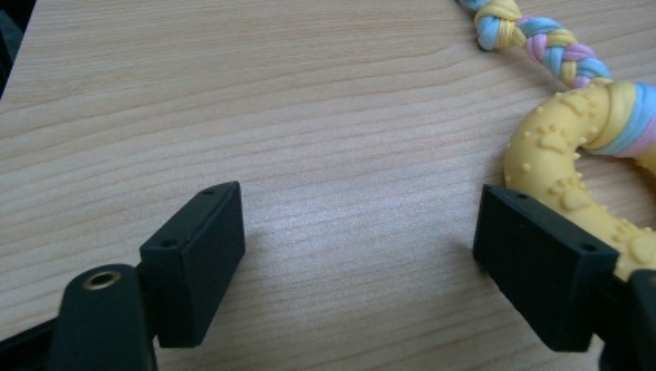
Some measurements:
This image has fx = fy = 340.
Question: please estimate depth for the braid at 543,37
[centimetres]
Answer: 13.2

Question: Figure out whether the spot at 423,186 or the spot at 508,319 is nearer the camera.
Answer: spot at 508,319

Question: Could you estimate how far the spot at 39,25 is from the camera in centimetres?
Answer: 16.0

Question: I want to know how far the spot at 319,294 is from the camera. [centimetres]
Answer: 10.2

